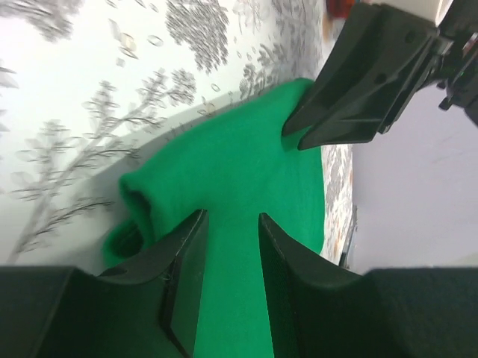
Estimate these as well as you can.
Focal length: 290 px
Am I, at my fingertips, closer than 8 cm to the green cloth at column 231, row 167? Answer: Yes.
